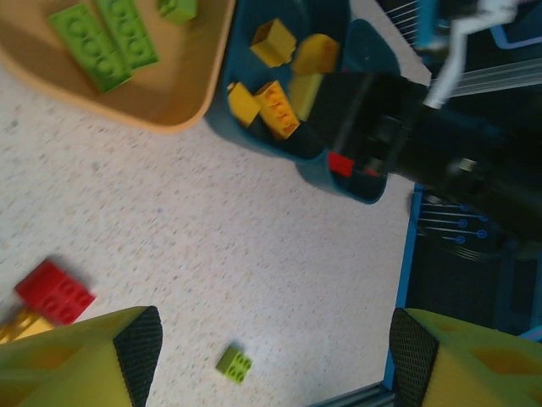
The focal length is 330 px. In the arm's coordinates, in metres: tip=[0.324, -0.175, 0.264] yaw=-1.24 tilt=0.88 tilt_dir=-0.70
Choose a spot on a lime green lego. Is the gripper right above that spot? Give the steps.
Lime green lego: at (78, 27)
Where the gripper would land: (58, 229)
Error right in the picture ~ 0.016 m
Error up in the picture ~ 0.163 m
Picture right, in the arm's axes = (cos(yaw), sin(yaw)) = (cos(-1.24), sin(-1.24)) = (0.325, -0.946)
Picture up, in the arm's axes = (-sin(yaw), cos(yaw)) = (0.946, 0.325)
Move = error right * picture right + error up * picture up = 0.016 * (0.325, -0.946) + 0.163 * (0.946, 0.325) = (0.159, 0.038) m
Target = tip + move = (0.324, -0.175) + (0.159, 0.038) = (0.483, -0.137) m
Length of the move = sqrt(0.159**2 + 0.038**2) = 0.163 m
Lined up (within 0.02 m)? 0.163 >= 0.02, so no
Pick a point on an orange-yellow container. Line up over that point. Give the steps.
Orange-yellow container: at (166, 97)
Where the gripper would land: (58, 229)
Error right in the picture ~ 0.094 m
Error up in the picture ~ 0.122 m
Picture right, in the arm's axes = (cos(yaw), sin(yaw)) = (cos(-1.24), sin(-1.24)) = (0.325, -0.946)
Picture up, in the arm's axes = (-sin(yaw), cos(yaw)) = (0.946, 0.325)
Move = error right * picture right + error up * picture up = 0.094 * (0.325, -0.946) + 0.122 * (0.946, 0.325) = (0.146, -0.049) m
Target = tip + move = (0.324, -0.175) + (0.146, -0.049) = (0.470, -0.224) m
Length of the move = sqrt(0.146**2 + (-0.049)**2) = 0.154 m
Lined up before moving (within 0.02 m)? 0.154 >= 0.02, so no
